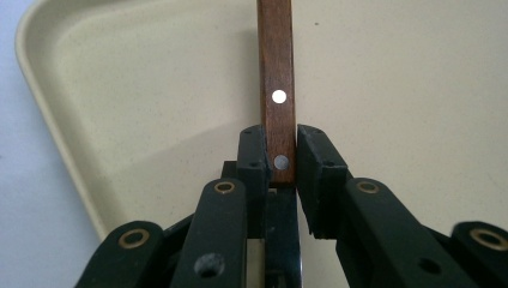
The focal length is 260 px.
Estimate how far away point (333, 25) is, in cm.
16.5
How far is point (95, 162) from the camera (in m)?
0.11
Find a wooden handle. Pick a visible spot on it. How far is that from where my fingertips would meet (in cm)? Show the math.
Where the fingertips would meet: pixel (277, 148), depth ≈ 11.2 cm
Wooden handle: pixel (272, 112), depth ≈ 10.0 cm
Ahead = object depth - fingertip depth = 10.0 - 11.2 = -1.2 cm
Right of the fingertips ≈ -0.3 cm
Down from the fingertips ≈ -1.4 cm
Distance = √(ahead² + right² + down²) = √((-1.2)² + (-0.3)² + (-1.4)²) = 1.9 cm
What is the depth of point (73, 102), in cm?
11.1
